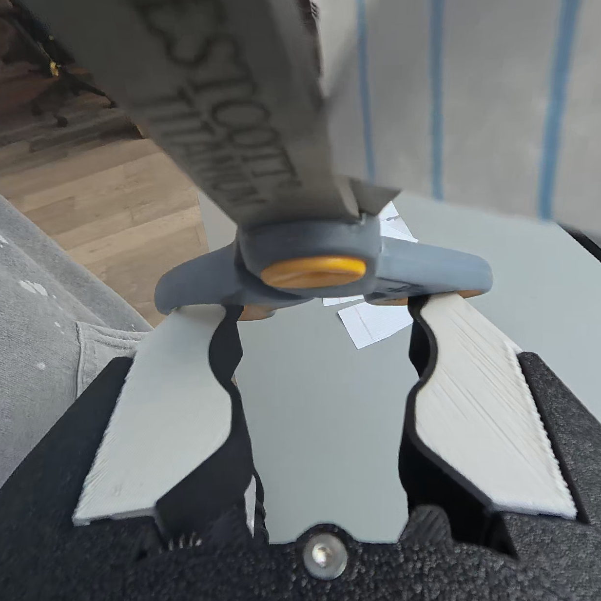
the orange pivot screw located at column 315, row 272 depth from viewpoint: 3 inches
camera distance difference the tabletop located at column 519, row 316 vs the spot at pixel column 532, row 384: 18 inches
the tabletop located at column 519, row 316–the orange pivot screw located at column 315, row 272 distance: 22 inches
